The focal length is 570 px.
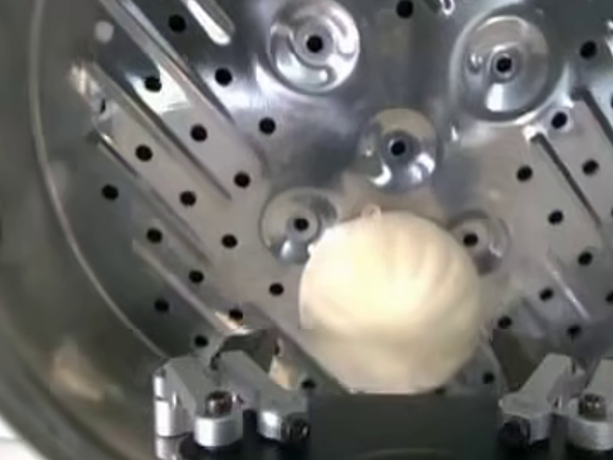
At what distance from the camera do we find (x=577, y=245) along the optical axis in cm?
23.1

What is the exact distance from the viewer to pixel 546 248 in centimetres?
23.2

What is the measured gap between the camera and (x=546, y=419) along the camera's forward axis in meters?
0.148

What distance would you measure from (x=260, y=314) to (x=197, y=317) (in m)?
0.029

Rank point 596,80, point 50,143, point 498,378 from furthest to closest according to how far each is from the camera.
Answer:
point 498,378 > point 50,143 > point 596,80

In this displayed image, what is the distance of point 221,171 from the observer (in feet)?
0.757

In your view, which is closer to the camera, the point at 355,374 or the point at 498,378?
the point at 355,374

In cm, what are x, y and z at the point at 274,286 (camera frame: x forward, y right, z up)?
(25.4, -1.3, -2.5)

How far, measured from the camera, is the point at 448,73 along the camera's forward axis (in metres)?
0.208

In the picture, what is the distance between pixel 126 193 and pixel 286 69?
0.277ft

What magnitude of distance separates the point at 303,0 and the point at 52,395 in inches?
6.32

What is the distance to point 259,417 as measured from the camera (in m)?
0.155

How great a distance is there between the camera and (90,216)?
0.791ft

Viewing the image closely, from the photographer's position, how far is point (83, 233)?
243mm

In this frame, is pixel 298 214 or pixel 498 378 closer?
pixel 298 214

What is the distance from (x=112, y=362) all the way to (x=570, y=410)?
172 millimetres

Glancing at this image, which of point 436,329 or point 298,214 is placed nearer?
point 436,329

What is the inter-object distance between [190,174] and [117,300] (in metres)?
0.068

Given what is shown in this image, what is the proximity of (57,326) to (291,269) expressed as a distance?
0.092 metres

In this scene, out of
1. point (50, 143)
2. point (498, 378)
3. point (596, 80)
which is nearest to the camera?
point (596, 80)

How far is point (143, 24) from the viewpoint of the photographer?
210mm

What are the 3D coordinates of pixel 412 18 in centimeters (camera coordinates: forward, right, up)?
(20.1, 3.9, 7.8)

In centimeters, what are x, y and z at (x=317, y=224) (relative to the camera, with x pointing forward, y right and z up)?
(23.7, 0.5, 0.2)
